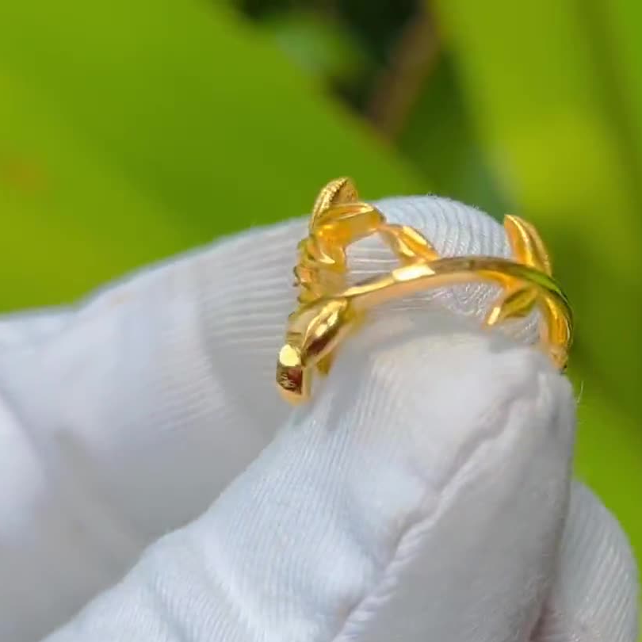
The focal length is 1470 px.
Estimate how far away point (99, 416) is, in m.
0.130
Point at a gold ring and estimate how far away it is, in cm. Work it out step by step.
Position in the image: (410, 277)
Edges: (299, 287), (550, 277)
Size in pixels = sqrt((550 - 299)^2 + (287 - 277)^2) = 251 px
Physical size ≈ 1.8 cm
Depth = focal length * physical size / size in pixels = 1470 * 1.8 / 251 = 10.5 cm
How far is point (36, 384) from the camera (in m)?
0.133
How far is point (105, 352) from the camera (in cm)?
13.1
